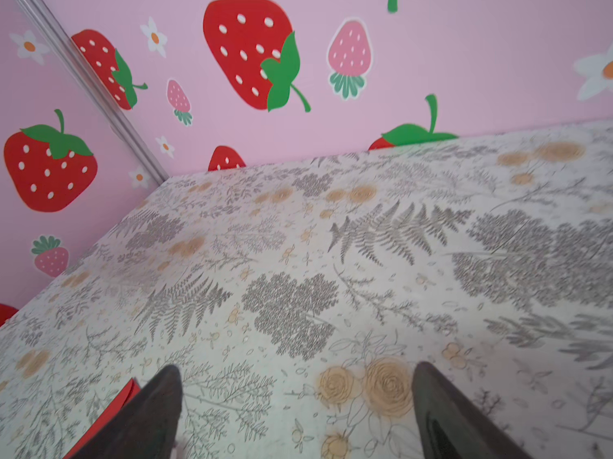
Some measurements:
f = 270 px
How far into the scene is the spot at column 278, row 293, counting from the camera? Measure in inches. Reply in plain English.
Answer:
The spot at column 278, row 293 appears at a camera distance of 12.5 inches.
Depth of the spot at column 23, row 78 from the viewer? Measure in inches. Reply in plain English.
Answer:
The z-distance from the camera to the spot at column 23, row 78 is 22.8 inches.
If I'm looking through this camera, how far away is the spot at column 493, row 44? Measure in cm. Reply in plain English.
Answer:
The camera is separated from the spot at column 493, row 44 by 32.4 centimetres.
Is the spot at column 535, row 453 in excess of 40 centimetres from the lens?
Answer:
No
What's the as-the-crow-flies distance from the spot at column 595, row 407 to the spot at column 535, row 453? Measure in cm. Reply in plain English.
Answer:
Measured point to point, the spot at column 595, row 407 and the spot at column 535, row 453 are 4.4 centimetres apart.
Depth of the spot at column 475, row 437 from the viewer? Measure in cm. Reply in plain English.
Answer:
The camera is separated from the spot at column 475, row 437 by 6.7 centimetres.
